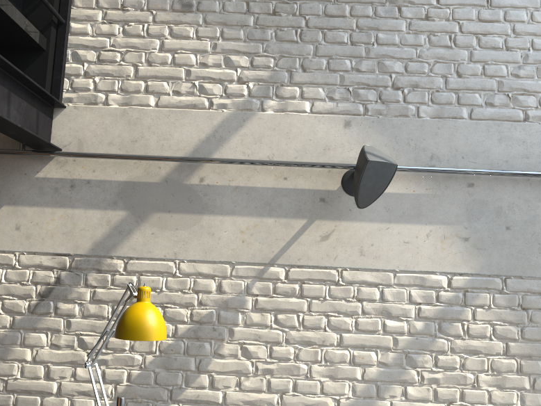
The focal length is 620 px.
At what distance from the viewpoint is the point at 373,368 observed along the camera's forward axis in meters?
3.03

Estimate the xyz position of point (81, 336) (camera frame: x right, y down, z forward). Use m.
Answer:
(-0.94, 0.67, 3.07)

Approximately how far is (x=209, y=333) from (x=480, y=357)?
1.33 m

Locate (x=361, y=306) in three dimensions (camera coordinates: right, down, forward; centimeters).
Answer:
(45, 51, 307)

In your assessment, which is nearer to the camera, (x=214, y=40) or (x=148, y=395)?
(x=148, y=395)

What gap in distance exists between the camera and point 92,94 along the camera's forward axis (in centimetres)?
321

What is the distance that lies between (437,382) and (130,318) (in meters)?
1.56

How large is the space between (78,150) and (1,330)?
38.8 inches

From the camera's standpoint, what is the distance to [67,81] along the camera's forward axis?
323 cm

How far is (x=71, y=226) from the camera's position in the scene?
313 centimetres

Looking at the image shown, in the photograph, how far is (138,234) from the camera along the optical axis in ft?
10.3

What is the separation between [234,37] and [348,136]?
80 centimetres

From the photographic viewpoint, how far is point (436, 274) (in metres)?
3.08

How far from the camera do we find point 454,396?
301 cm

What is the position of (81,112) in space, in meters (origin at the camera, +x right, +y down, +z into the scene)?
(-0.99, -0.47, 3.20)

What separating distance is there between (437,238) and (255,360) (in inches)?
42.8

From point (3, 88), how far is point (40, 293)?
1.06 m

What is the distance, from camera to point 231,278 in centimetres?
310

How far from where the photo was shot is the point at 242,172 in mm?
3151
